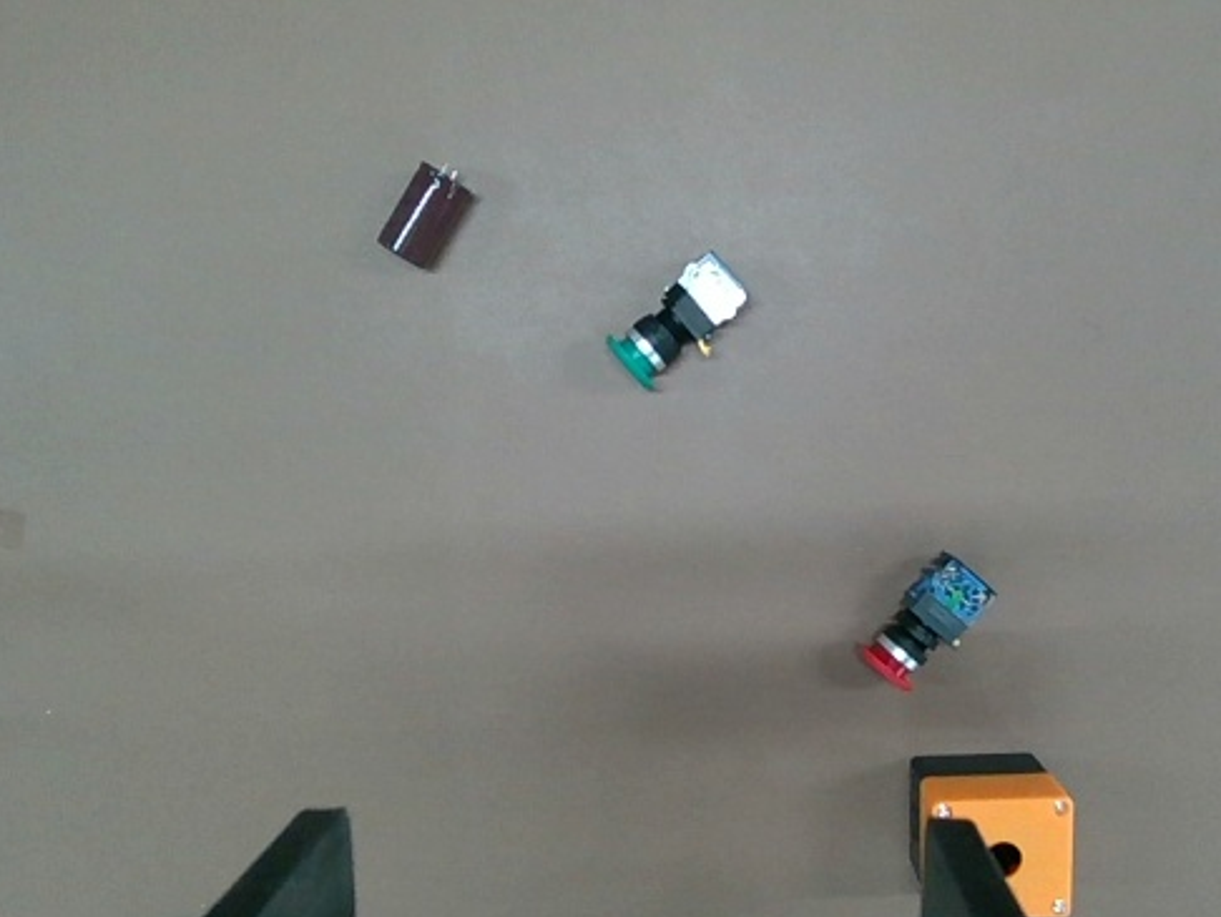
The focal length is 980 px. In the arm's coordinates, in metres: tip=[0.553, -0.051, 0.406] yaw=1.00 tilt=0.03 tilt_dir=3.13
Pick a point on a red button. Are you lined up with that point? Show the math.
Red button: pixel (928, 621)
Going straight down, the gripper lands at: (696, 522)
Gap right in the picture ≈ 0.131 m
Gap up in the picture ≈ -0.055 m
Picture right, in the arm's axes = (cos(yaw), sin(yaw)) = (cos(1.00), sin(1.00)) = (0.540, 0.841)
Picture up, in the arm's axes = (-sin(yaw), cos(yaw)) = (-0.841, 0.540)
Move = gap right × picture right + gap up × picture up = 0.131 × (0.540, 0.841) + (-0.055) × (-0.841, 0.540) = (0.117, 0.080) m
Goal = tip + move = (0.553, -0.051) + (0.117, 0.080) = (0.670, 0.029) m
Length of the move = √(0.117² + 0.080²) = 0.142 m
Lined up (within 0.02 m)? 0.142 ≥ 0.02, so no
